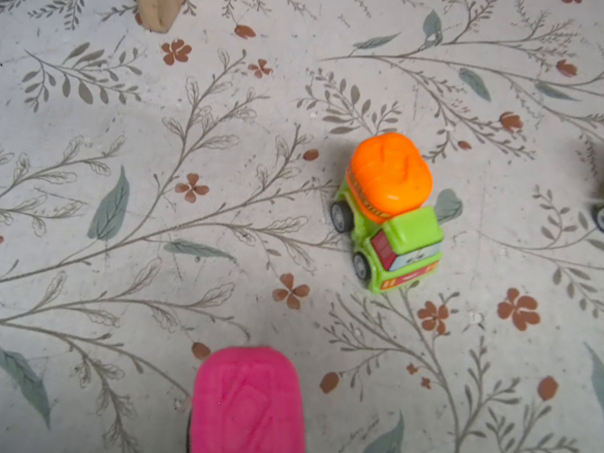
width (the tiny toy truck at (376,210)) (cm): 3.8
